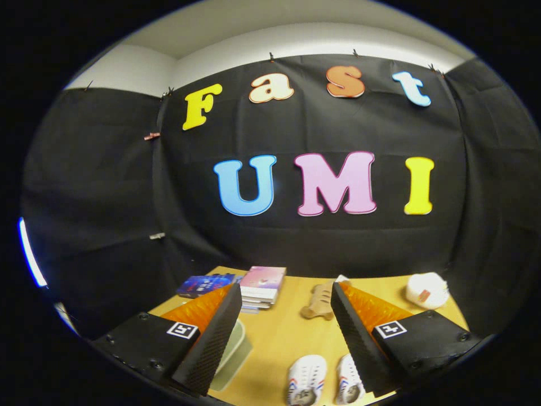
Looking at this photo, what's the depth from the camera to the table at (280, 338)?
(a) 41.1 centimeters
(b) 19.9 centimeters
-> (a) 41.1 centimeters
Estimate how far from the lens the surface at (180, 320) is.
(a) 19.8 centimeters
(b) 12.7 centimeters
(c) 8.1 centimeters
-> (c) 8.1 centimeters
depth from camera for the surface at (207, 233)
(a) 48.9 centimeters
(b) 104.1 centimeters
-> (b) 104.1 centimeters
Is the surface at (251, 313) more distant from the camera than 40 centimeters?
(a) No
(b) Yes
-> (b) Yes
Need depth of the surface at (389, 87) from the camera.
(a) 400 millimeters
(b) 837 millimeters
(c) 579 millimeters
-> (c) 579 millimeters
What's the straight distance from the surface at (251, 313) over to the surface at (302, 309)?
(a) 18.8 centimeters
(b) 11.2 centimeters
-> (a) 18.8 centimeters
